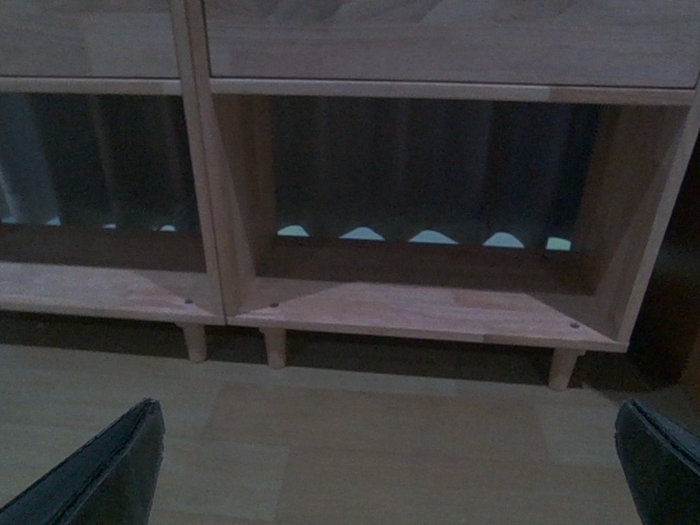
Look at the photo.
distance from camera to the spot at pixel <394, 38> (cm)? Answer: 64.4
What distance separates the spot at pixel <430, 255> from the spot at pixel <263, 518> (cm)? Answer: 53.9
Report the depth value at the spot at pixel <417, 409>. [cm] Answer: 83.1
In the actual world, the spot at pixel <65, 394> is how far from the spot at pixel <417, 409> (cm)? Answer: 54.5
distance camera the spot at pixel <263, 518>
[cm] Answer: 66.9
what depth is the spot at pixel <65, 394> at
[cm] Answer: 84.3
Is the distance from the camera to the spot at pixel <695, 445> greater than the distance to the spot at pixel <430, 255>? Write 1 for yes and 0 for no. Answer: 0
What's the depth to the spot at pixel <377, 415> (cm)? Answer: 82.0
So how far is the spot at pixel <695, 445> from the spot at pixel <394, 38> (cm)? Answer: 62.5
